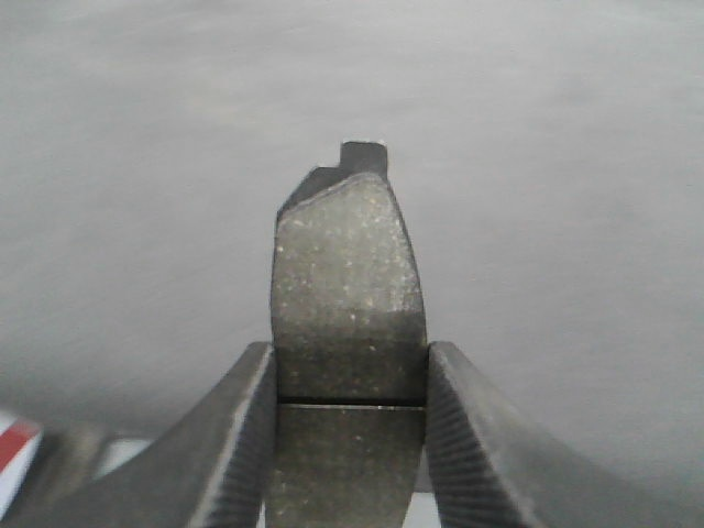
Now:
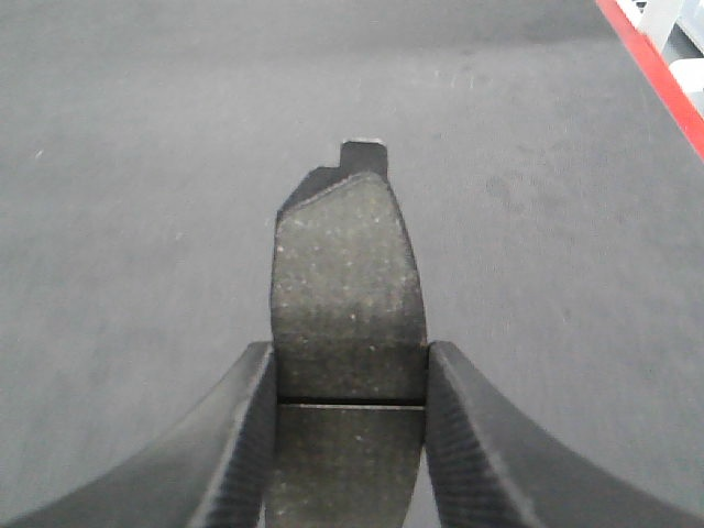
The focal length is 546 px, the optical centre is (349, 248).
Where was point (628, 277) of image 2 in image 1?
out of view
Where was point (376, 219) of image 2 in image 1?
moved
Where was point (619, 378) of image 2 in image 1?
out of view
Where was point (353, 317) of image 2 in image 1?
moved
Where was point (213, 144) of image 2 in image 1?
[450, 54]
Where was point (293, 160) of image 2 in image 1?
[516, 71]
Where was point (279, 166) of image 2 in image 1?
[505, 75]
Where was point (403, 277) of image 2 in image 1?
moved
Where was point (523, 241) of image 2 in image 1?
out of view
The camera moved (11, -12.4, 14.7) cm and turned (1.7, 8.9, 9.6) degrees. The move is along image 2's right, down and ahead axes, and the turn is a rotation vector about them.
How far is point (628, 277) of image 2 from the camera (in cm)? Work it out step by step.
Match in image 1: out of view, so can't triangulate
Estimated depth ≈ 42.2 cm
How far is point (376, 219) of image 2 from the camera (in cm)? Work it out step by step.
Match in image 1: it moved, so can't triangulate
Estimated depth ≈ 11.6 cm
